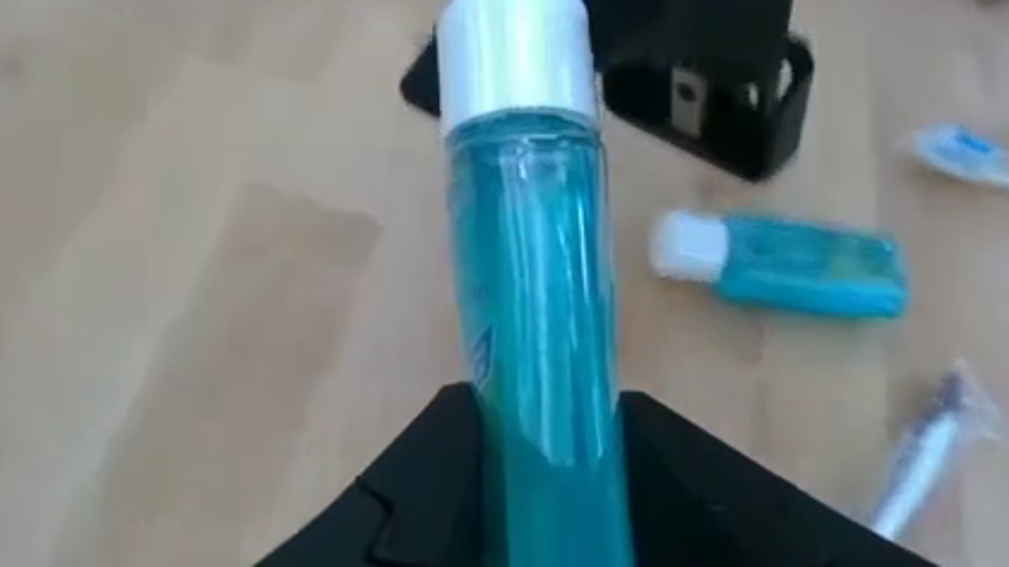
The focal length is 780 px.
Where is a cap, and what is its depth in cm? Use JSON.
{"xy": [515, 56], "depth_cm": 10.3}
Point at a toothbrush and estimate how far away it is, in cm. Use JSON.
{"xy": [954, 150], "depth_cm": 32.9}
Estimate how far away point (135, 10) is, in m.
0.303
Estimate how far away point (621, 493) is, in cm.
9.4
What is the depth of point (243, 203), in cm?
26.6
